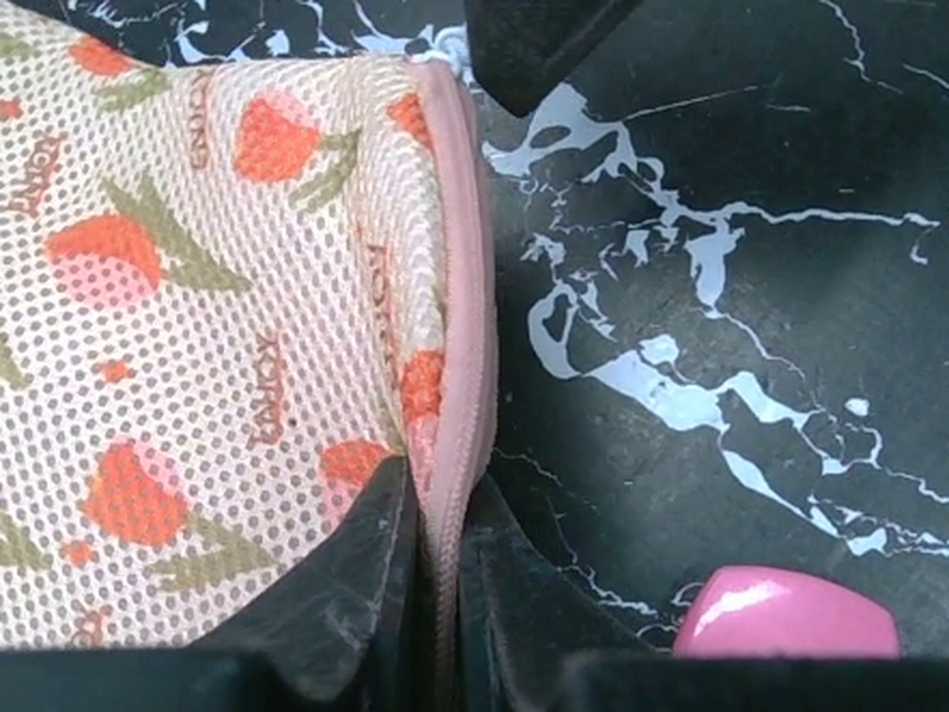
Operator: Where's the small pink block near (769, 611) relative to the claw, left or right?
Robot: Right.
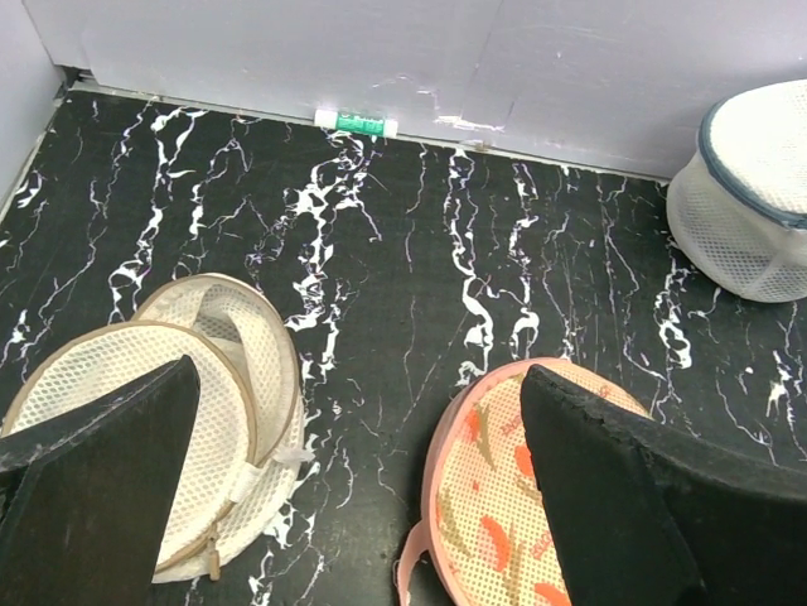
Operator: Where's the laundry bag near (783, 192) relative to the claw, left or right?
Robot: Right.
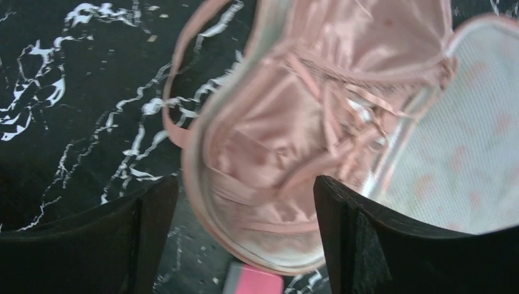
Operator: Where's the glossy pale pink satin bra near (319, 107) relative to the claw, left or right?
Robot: Right.
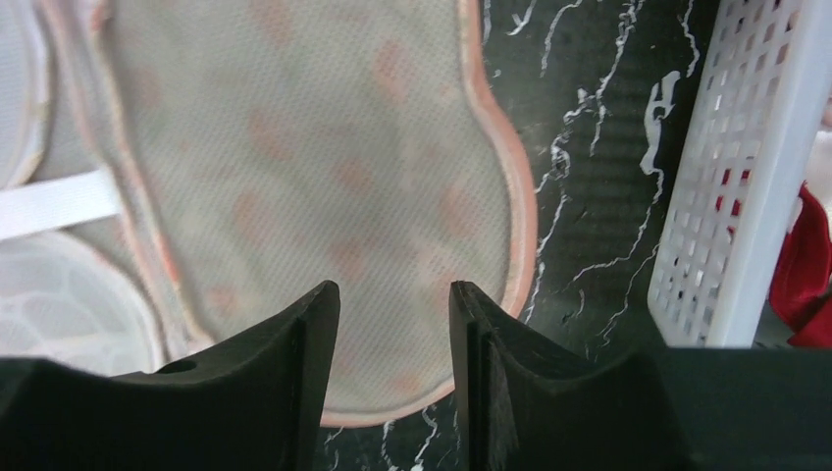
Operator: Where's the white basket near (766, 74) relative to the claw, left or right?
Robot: Right.
